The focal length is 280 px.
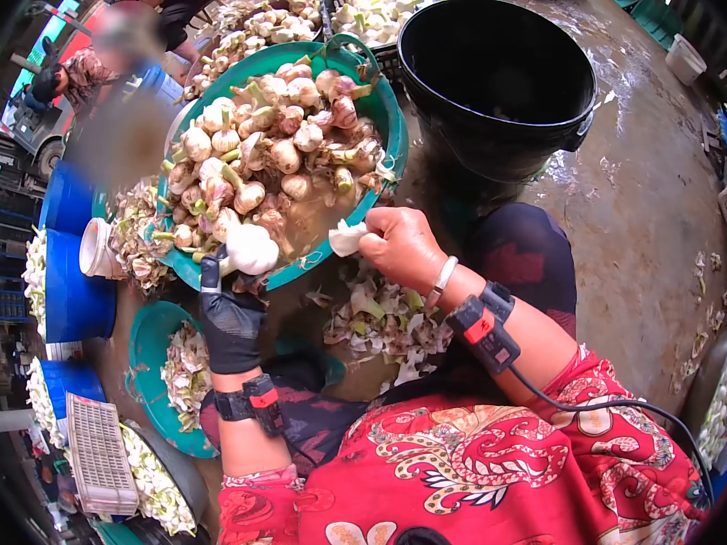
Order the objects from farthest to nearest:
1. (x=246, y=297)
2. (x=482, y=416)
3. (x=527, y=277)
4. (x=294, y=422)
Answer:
(x=294, y=422)
(x=246, y=297)
(x=527, y=277)
(x=482, y=416)

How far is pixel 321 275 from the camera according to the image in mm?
783

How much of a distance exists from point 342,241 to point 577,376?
0.297 metres

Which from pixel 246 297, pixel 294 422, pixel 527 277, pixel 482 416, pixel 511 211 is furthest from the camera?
pixel 294 422

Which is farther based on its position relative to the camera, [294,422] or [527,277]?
[294,422]

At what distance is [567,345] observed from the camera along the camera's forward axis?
8.54 inches

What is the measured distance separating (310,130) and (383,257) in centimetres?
26.8

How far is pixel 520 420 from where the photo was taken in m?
0.187

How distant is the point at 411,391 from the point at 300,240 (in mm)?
294

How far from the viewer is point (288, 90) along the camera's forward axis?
1.304 ft

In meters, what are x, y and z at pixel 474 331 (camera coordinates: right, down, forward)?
(0.086, 0.047, 0.203)

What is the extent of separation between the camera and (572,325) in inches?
10.16

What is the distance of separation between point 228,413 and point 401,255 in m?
0.262

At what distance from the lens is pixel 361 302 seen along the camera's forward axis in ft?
2.278

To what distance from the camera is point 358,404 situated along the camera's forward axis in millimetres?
460

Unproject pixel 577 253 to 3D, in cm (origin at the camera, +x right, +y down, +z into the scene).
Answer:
(62.0, -4.9, 63.4)

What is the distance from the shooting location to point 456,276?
0.257 metres

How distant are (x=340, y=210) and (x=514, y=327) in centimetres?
31.6

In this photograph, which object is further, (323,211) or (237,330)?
(323,211)

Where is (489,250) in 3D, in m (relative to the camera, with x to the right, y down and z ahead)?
(0.144, -0.025, 0.295)

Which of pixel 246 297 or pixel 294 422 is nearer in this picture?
pixel 246 297

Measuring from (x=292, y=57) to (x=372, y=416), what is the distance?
0.657 m

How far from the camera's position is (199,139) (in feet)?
1.317
